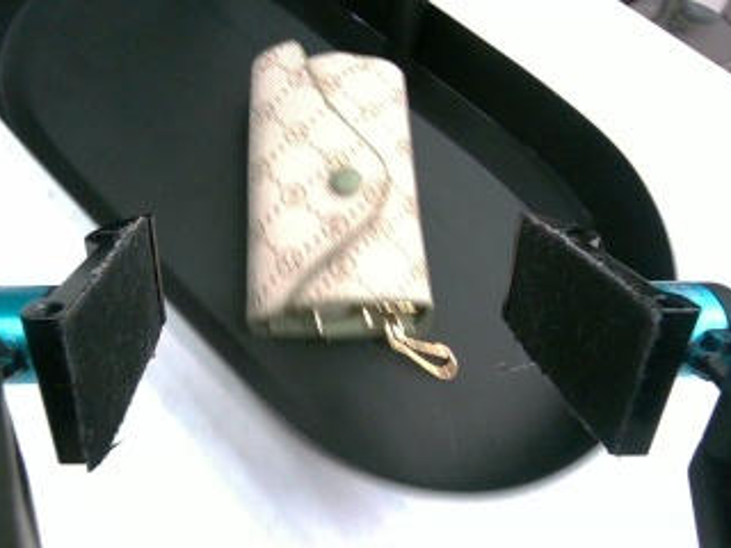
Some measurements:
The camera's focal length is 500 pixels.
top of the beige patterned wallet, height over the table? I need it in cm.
Its top is 4 cm up.
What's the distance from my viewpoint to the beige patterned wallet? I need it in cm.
About 15 cm.
